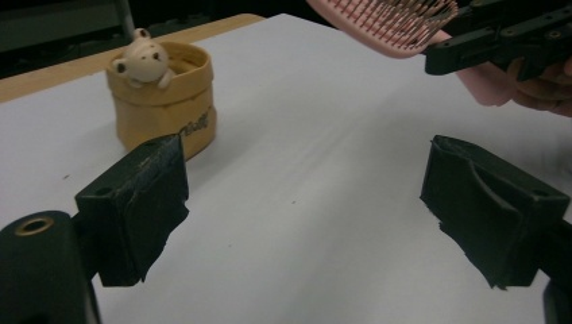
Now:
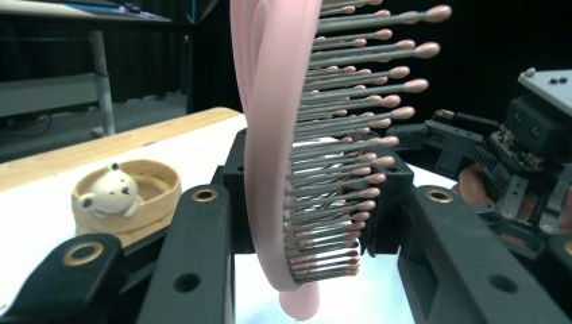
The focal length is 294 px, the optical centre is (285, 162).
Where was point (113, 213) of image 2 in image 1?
[148, 83]
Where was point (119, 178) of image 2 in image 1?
[149, 44]
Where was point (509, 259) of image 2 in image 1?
on the gripper
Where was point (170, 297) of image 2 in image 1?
on the gripper
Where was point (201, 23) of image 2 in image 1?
out of view
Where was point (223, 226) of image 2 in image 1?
on the gripper
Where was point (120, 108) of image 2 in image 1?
hidden
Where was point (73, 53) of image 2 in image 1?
out of view
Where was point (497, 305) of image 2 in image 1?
on the gripper
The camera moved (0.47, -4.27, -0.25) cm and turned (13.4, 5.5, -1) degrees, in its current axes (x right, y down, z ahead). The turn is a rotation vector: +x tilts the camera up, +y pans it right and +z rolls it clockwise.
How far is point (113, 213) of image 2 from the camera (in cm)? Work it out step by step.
Match in image 1: (148, 83)
Lens distortion: small
Corrected for the turn = (148, 83) rotated by (-13.4, -5.5, 1) degrees = (118, 149)
Shift in y = 149 − 213 = -64 px
Pixels from centre = 149 − 162 = -13 px
Depth = (focal length × move down − pixels from centre × move ahead) / shift = (294 × (-4.27) − (-13) × (-0.25)) / (-64) = (-1255.38 − 3.25) / (-64) = -1258.63 / (-64) = 19.7 cm
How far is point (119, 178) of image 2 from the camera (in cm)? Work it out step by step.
Match in image 1: (149, 44)
Lens distortion: small
Corrected for the turn = (149, 44) rotated by (-13.4, -5.5, 1) degrees = (125, 112)
Shift in y = 112 − 178 = -66 px
Pixels from centre = 112 − 162 = -50 px
Depth = (focal length × move down − pixels from centre × move ahead) / shift = (294 × (-4.27) − (-50) × (-0.25)) / (-66) = (-1255.38 − 12.5) / (-66) = -1267.88 / (-66) = 19.2 cm
